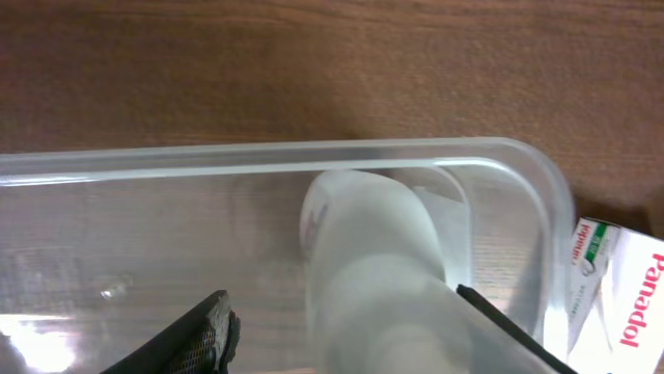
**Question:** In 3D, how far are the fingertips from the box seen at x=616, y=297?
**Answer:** Measured from the fingertips, the box seen at x=616, y=297 is 15.5 centimeters away.

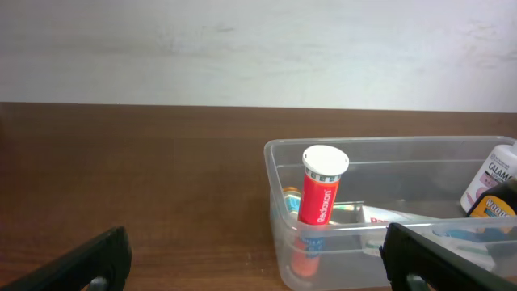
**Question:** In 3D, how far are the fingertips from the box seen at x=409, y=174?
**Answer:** Measured from the fingertips, the box seen at x=409, y=174 is 31.2 centimeters away.

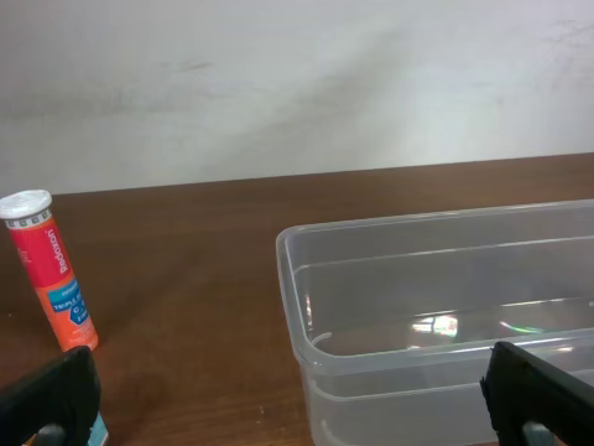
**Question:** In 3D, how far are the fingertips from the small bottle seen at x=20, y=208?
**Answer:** Measured from the fingertips, the small bottle seen at x=20, y=208 is 24.2 centimeters away.

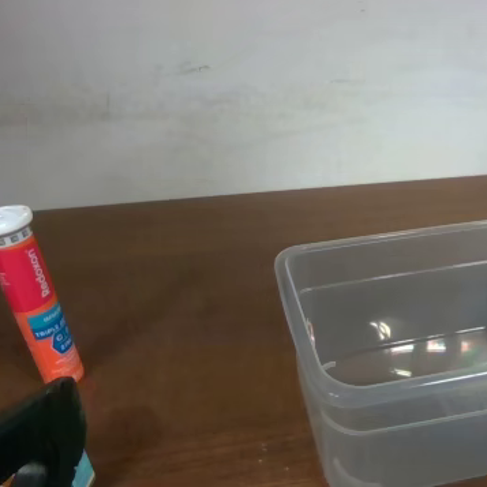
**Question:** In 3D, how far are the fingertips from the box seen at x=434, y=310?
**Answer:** Measured from the fingertips, the box seen at x=434, y=310 is 27.1 centimeters away.

